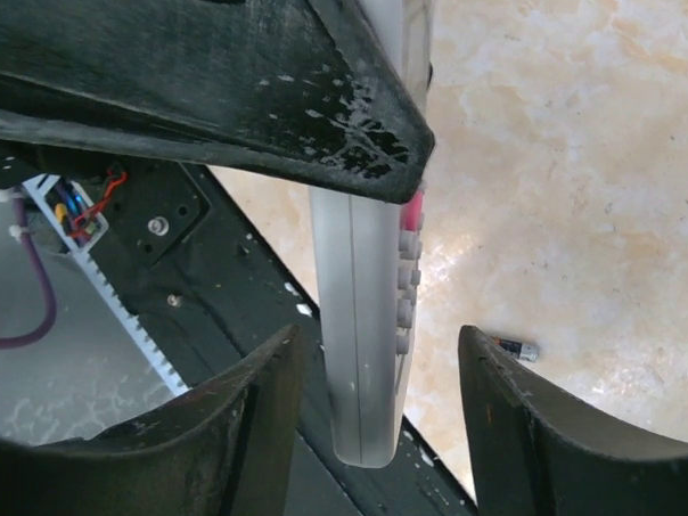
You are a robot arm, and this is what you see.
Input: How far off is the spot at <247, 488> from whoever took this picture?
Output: 0.087 m
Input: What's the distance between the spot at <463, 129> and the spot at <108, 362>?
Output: 0.314 m
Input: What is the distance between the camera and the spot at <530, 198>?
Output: 0.281 m
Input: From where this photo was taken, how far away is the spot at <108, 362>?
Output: 0.394 m
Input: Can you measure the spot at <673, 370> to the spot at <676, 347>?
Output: 0.013 m
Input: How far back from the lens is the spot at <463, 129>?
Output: 0.292 m
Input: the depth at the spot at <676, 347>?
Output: 0.257 m
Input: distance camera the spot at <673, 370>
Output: 0.258 m
